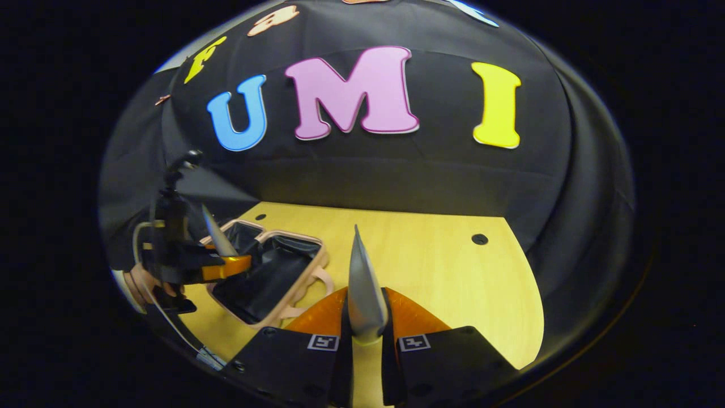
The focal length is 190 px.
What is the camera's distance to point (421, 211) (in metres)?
0.63

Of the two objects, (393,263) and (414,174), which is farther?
(414,174)

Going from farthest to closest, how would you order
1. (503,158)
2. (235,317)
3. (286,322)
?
(503,158)
(286,322)
(235,317)

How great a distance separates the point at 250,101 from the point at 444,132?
0.62 m

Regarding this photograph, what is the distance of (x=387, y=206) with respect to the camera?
64.7cm

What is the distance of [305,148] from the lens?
0.54m

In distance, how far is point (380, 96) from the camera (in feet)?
1.26

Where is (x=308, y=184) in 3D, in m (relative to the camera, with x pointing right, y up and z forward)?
(-0.201, 0.108, 0.651)

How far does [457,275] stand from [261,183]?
81.1 cm

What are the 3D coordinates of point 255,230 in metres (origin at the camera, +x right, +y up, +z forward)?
(-0.364, -0.078, 0.538)

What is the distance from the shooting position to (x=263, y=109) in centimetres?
44.0

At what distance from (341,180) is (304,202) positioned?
24.5 centimetres

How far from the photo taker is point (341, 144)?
1.665 ft

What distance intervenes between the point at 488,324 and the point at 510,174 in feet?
1.64

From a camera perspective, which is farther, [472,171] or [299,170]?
[299,170]

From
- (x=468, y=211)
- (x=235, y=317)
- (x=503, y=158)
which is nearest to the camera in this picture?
(x=235, y=317)

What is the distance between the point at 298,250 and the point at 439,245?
16.06 inches

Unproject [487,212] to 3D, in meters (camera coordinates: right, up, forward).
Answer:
(0.454, -0.009, 0.551)

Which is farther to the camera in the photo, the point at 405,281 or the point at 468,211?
the point at 468,211

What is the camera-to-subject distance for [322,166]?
0.58 m

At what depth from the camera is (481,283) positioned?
33.7 centimetres

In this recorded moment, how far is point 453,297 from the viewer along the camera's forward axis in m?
0.32

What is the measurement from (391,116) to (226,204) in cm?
92.3
